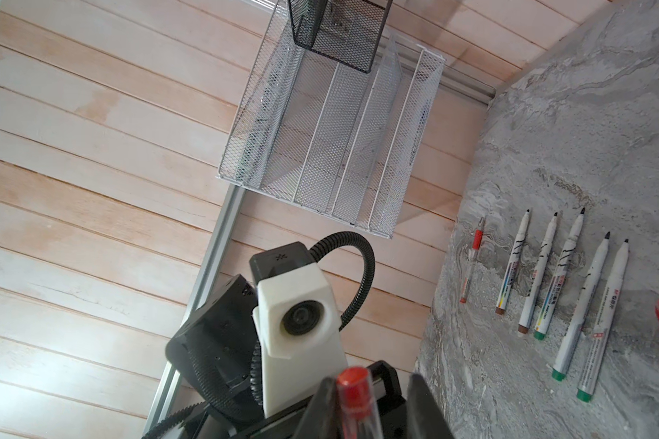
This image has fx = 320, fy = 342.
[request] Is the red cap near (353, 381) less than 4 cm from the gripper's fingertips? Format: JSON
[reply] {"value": true}
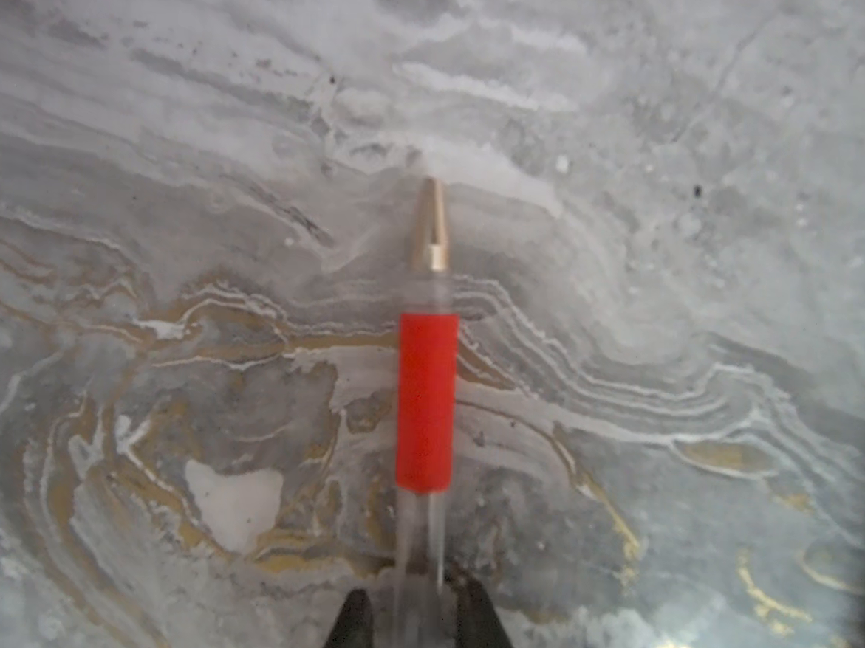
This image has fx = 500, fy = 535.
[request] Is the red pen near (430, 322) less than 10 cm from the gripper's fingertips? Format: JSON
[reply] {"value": true}
